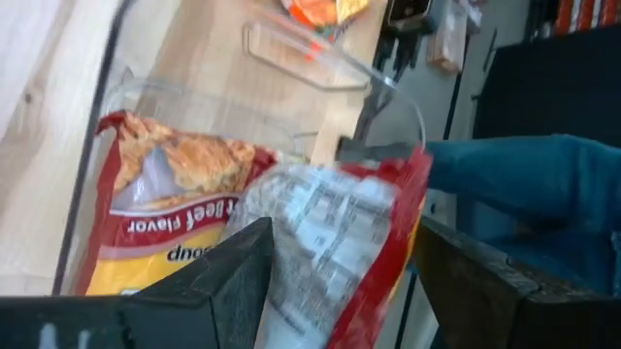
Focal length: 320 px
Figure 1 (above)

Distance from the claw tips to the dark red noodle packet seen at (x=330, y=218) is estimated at 0.014 meters.
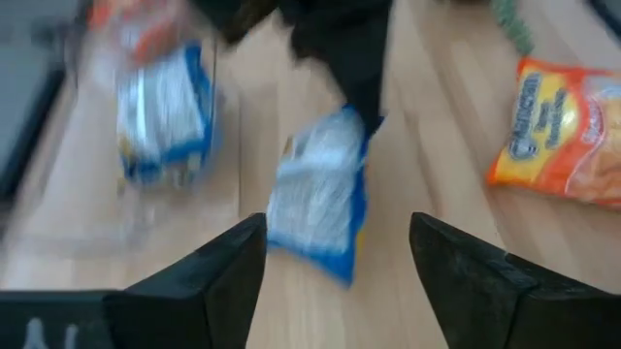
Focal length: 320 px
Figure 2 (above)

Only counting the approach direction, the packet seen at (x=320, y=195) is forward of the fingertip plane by 0.098 meters.
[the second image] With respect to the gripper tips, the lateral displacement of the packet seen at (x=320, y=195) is 0.005 meters to the left.
